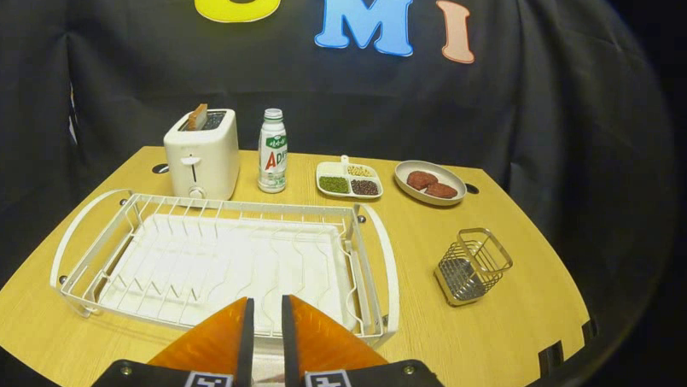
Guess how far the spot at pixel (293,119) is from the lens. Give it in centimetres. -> 86.7
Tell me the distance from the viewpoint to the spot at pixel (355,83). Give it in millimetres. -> 856
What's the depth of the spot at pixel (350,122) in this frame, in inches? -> 36.2
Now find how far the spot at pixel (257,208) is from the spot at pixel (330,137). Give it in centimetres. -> 56.0
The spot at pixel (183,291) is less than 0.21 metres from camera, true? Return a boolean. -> False
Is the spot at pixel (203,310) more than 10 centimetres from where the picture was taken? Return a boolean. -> True
